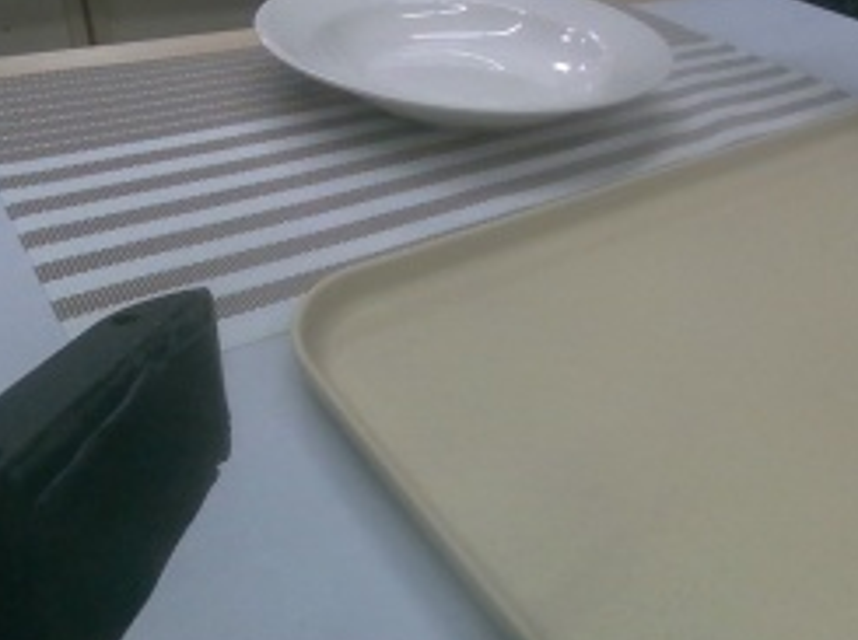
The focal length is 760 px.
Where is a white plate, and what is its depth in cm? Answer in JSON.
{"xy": [467, 50], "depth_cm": 44.9}
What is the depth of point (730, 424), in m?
0.221
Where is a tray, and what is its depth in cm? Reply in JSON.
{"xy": [621, 375], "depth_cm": 23.4}
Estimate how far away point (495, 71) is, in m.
0.431
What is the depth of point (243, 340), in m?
0.234
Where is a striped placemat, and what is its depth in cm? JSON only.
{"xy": [194, 173], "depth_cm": 31.3}
